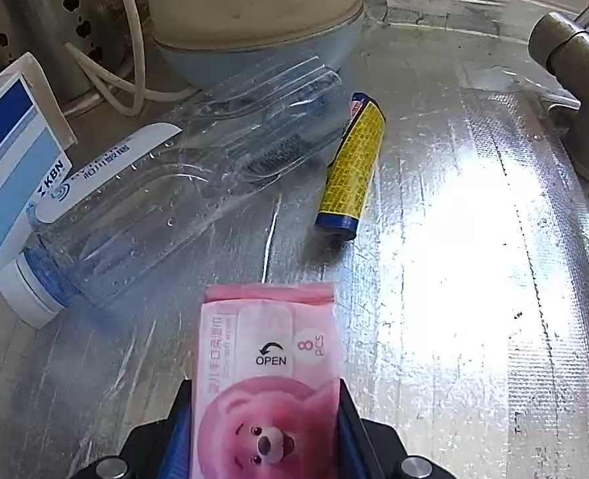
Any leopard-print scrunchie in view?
no
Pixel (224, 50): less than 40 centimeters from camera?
yes
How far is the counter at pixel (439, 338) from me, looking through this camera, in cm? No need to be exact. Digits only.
16
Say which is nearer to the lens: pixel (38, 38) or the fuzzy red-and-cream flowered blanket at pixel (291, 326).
not in this picture
